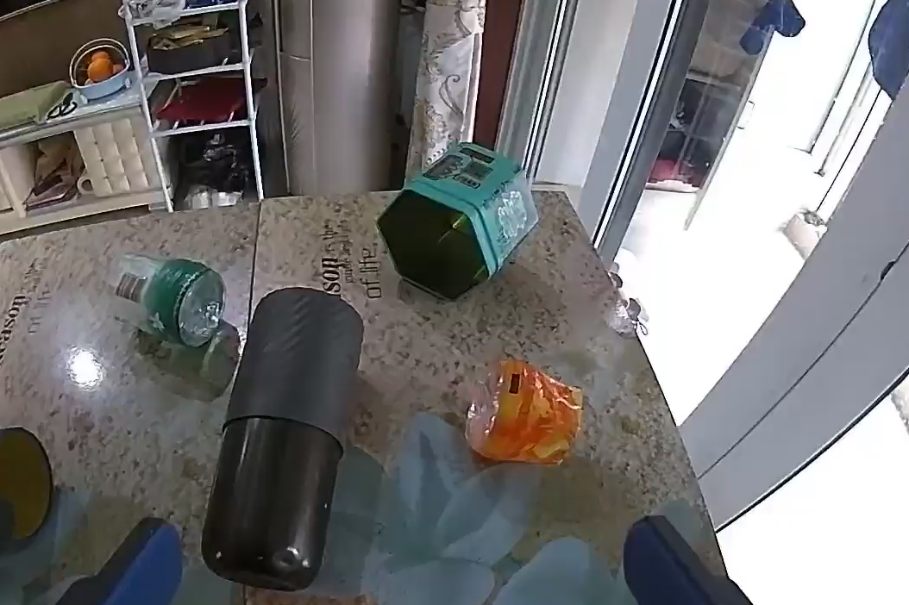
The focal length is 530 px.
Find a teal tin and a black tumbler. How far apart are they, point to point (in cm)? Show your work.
Teal tin: at (455, 224), depth ≈ 37.1 cm
Black tumbler: at (297, 371), depth ≈ 30.1 cm
Difference in the image plane ≈ 14.4 cm
Depth difference = 37.1 − 30.1 = 7.0 cm
Distance = √(difference in the image plane² + depth difference²) = √(14.4² + 7.0²) = 16.0 cm
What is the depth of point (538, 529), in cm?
32.8
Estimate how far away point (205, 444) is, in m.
0.349
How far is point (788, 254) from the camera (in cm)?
178.2
